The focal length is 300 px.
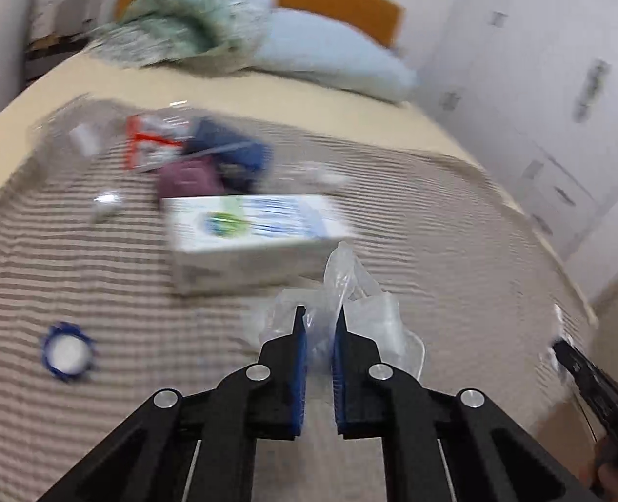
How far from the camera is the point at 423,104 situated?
202.7cm

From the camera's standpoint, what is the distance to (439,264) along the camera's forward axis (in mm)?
511

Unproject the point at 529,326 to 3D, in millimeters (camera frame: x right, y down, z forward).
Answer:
(448, 160, 480)

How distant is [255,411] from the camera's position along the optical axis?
0.068 meters

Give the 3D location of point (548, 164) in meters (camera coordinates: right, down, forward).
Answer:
(1.294, -0.459, 1.189)

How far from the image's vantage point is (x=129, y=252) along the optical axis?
0.295 meters

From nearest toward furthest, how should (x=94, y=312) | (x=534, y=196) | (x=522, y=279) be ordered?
(x=94, y=312) < (x=522, y=279) < (x=534, y=196)

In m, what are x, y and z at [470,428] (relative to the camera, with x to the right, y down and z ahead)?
(0.037, 0.042, 0.054)

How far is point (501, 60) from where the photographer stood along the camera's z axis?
1.351 m

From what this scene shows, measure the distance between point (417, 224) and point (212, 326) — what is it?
45.8 centimetres

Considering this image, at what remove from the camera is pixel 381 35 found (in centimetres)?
160.1

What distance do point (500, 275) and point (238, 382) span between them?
67.2 cm

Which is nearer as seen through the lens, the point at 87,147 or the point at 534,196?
the point at 87,147

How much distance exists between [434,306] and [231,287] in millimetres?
300

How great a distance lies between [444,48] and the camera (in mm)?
1761

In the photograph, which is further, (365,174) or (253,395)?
(365,174)

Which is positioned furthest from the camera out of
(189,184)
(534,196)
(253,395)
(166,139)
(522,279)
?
(534,196)

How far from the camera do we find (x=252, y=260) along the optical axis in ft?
0.960

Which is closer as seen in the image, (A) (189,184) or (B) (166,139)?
(A) (189,184)

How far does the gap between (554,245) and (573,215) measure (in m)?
0.201

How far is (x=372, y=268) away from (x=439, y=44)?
7.703ft

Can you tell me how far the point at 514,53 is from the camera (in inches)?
48.85

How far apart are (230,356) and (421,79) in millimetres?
2497
